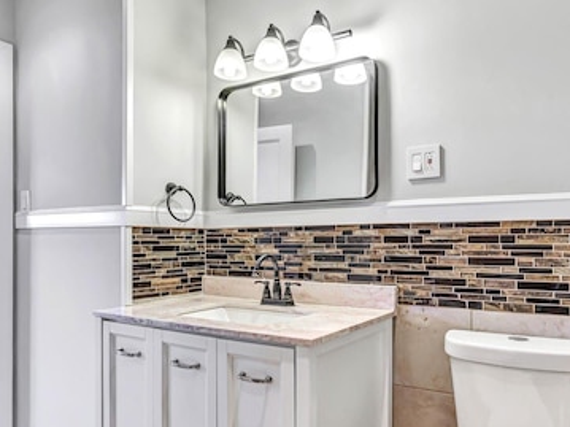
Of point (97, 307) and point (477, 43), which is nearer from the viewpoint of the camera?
point (477, 43)

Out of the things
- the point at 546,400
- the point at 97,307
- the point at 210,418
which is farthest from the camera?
the point at 97,307

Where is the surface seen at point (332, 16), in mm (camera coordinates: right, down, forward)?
(197, -772, 2009)

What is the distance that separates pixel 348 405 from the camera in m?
1.46

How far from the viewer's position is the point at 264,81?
2.14 metres

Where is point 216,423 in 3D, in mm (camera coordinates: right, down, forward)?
(-205, 638, 1447)

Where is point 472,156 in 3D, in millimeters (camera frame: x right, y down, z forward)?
(641, -192, 1634)

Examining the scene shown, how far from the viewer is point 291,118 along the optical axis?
6.75 ft

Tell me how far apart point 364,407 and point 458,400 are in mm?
310

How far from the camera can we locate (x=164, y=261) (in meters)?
2.14

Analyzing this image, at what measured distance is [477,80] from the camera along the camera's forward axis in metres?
1.65

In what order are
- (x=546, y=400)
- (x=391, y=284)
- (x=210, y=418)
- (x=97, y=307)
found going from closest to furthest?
(x=546, y=400), (x=210, y=418), (x=391, y=284), (x=97, y=307)

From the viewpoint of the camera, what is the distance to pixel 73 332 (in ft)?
7.04

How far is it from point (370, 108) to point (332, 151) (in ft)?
0.71

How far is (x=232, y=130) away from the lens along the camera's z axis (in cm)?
226

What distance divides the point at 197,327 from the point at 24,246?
1.35m

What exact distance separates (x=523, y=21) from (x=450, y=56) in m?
0.25

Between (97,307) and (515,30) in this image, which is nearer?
(515,30)

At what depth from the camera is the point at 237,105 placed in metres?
2.26

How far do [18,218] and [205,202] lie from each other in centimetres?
90

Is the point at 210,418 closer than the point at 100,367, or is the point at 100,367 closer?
the point at 210,418

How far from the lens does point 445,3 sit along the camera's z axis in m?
1.73

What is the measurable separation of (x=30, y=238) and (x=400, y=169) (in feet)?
5.70
